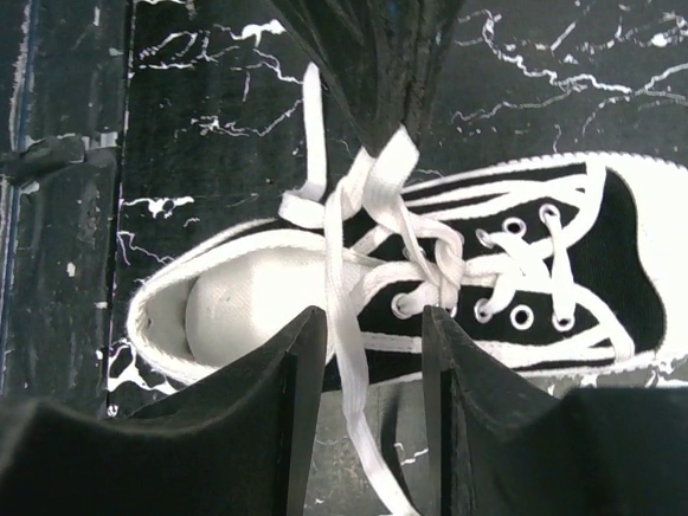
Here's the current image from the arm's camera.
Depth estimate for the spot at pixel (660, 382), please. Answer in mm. The camera is 211 millimeters from the spot at pixel (660, 382).
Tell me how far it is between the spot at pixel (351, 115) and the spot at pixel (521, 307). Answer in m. ~0.091 meters
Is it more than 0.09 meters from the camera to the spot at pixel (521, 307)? yep
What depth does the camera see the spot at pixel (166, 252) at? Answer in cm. Its depth is about 28.4 centimeters.
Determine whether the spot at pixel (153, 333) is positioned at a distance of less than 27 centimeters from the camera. yep
